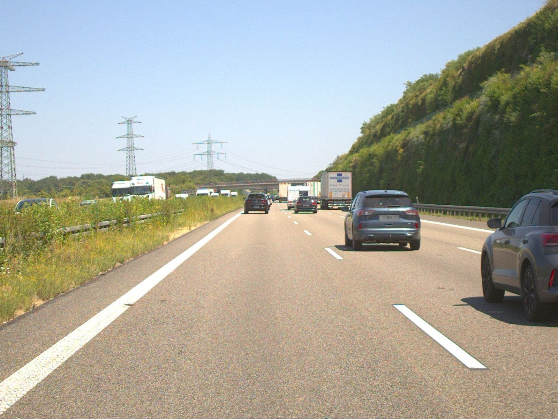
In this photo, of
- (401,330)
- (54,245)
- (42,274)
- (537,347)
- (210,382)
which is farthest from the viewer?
(54,245)

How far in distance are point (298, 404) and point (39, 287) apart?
8.39 metres

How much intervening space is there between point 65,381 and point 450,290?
33.5 feet

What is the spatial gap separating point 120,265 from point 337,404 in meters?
15.7

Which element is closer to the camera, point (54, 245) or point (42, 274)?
point (42, 274)

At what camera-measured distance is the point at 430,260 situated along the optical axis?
26959 mm

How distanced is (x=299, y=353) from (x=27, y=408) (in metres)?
3.68

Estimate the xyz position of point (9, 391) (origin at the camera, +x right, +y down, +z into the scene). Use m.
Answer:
(-2.09, 1.40, 9.25)

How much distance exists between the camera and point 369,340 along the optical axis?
1253 centimetres

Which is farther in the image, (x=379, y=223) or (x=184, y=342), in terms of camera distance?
(x=379, y=223)

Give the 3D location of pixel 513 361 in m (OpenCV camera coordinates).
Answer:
(2.13, 1.37, 10.86)

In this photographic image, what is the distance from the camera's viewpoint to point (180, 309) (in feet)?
52.0

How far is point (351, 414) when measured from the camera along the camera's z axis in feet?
27.4

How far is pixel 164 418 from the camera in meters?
8.13

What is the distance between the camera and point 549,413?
8.32 m

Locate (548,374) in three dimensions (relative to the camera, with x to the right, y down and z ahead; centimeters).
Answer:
(228, 139, 1016)

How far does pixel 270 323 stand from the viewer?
14.3m

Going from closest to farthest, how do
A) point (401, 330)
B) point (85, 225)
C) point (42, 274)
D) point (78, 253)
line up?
point (401, 330), point (42, 274), point (78, 253), point (85, 225)

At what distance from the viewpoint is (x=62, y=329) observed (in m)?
13.5

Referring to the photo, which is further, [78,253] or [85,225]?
[85,225]

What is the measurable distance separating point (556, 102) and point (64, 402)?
6538 cm

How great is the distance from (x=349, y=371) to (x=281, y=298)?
23.7 feet

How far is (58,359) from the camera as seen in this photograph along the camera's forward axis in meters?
11.0
